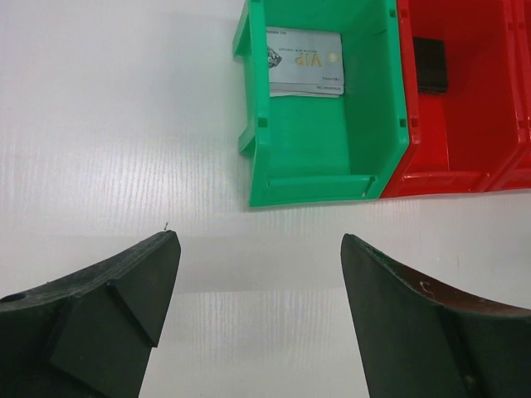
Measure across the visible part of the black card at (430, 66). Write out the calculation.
Actual size ≈ 5.7 cm
Opposite edges: (428, 39), (434, 94)
Size in the image = √((434 − 428)² + (94 − 39)²) = 55 px
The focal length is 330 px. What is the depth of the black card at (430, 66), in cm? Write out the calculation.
Depth = focal length × actual size ÷ size in the image = 330 × 5.7 ÷ 55 = 34.2 cm
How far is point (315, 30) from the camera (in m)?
0.31
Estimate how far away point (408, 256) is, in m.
0.33
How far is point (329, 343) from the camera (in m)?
0.30
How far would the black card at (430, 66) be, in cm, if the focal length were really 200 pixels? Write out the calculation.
Depth = focal length × actual size ÷ size in the image = 200 × 5.7 ÷ 55 = 20.7 cm
